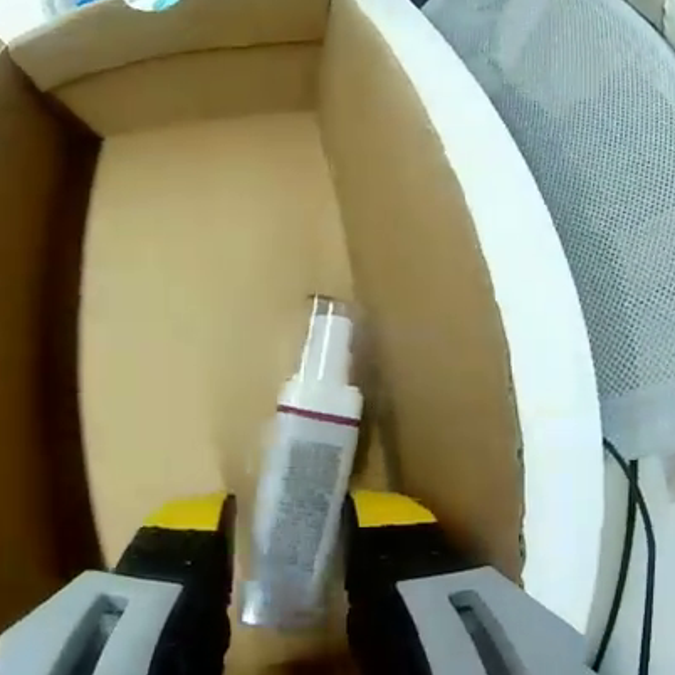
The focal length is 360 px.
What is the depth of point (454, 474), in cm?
7.8
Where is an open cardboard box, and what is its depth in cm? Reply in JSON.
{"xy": [193, 272], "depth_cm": 14.8}
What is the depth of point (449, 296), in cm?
7.4
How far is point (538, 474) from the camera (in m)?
0.137
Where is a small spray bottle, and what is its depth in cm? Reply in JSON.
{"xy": [299, 474], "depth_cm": 9.8}
